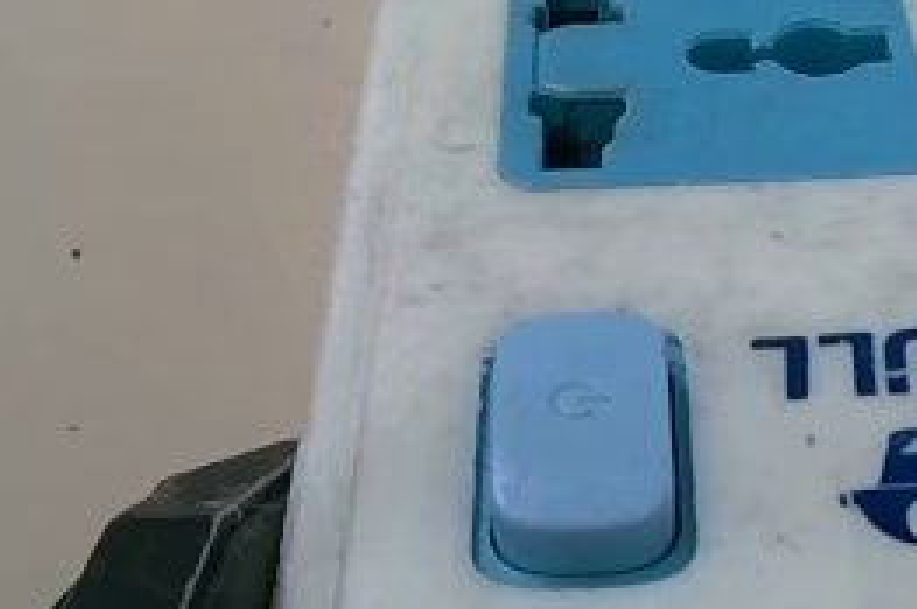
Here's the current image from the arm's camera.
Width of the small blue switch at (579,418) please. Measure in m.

approx. 0.011 m

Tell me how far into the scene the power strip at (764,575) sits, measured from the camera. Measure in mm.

approx. 76 mm

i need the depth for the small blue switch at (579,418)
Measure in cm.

approx. 7.9 cm

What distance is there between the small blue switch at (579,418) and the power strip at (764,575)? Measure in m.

approx. 0.014 m

